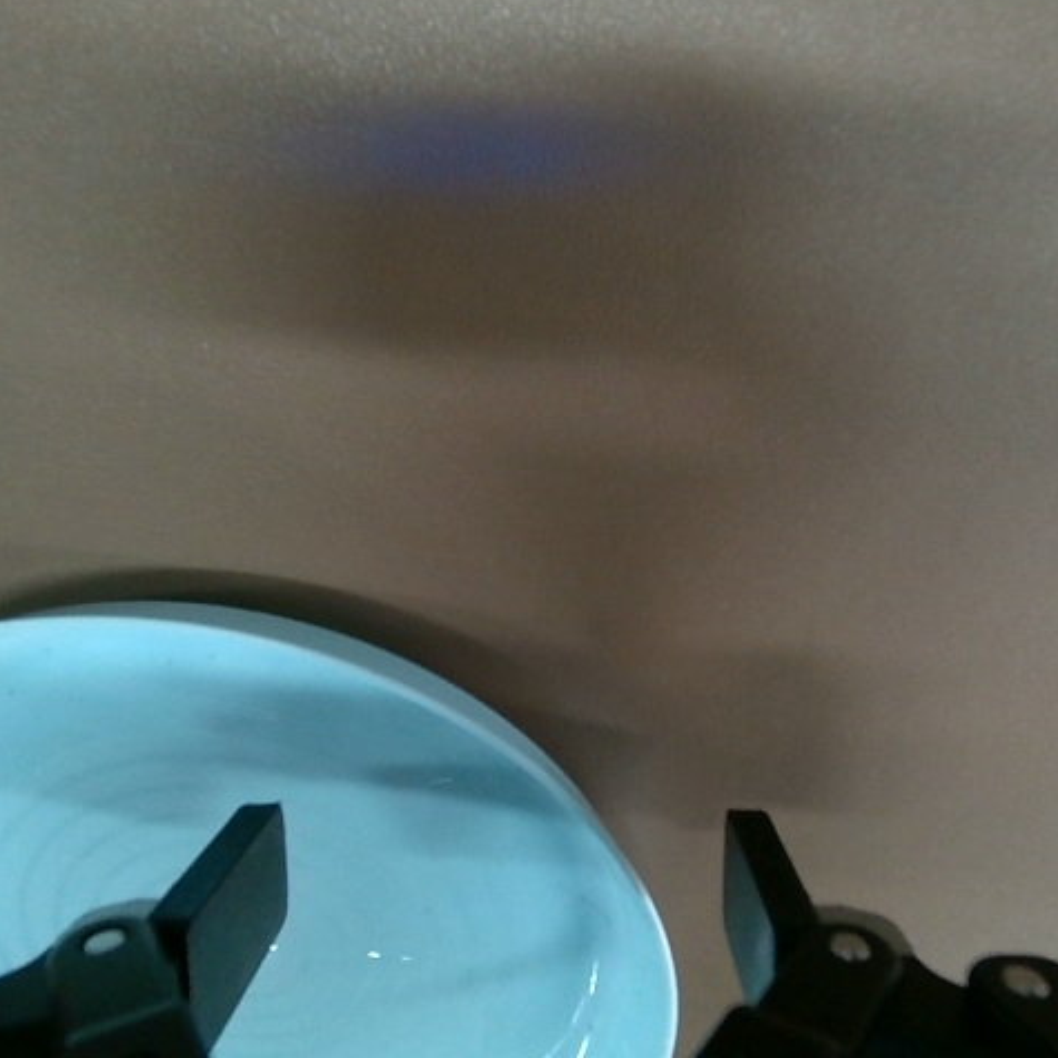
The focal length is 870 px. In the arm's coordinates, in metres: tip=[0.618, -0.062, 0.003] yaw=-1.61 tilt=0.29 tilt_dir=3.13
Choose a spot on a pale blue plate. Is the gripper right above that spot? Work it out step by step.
Pale blue plate: pixel (45, 762)
Spot straight below the gripper: (512, 835)
Offset right in the picture: about -0.086 m
Offset up in the picture: about 0.019 m
Picture right, in the arm's axes = (cos(yaw), sin(yaw)) = (cos(-1.61), sin(-1.61)) = (-0.039, -0.999)
Picture up, in the arm's axes = (-sin(yaw), cos(yaw)) = (0.999, -0.039)
Move = offset right * picture right + offset up * picture up = -0.086 * (-0.039, -0.999) + 0.019 * (0.999, -0.039) = (0.022, 0.085) m
New position = tip + move = (0.618, -0.062) + (0.022, 0.085) = (0.640, 0.023) m
Distance to move = sqrt(0.022^2 + 0.085^2) = 0.088 m
Lined up (within 0.02 m)? 0.088 >= 0.02, so no
